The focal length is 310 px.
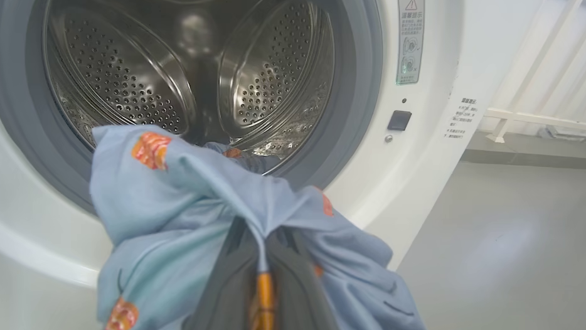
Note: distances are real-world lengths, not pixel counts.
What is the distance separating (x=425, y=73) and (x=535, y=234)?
107.5 centimetres

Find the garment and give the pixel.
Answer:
(172,214)

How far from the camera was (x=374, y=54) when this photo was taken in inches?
11.10

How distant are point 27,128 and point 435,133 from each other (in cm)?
38.3

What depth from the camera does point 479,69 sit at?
305mm

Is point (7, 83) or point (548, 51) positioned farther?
point (548, 51)

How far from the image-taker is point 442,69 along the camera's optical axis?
305 millimetres

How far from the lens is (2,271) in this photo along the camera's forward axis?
0.27 meters

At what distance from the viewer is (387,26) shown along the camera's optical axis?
271mm

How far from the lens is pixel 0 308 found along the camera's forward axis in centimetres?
29.7

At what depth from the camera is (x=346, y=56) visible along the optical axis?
294mm

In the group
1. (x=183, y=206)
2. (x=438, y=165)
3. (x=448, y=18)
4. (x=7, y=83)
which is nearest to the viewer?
(x=183, y=206)

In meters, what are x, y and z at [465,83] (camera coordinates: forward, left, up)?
(0.309, -0.170, 0.080)

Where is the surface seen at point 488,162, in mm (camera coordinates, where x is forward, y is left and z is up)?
(1460, -892, 11)

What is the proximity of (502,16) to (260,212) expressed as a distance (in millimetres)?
312

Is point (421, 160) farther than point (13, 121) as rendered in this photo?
Yes

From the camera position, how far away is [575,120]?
4.955 feet
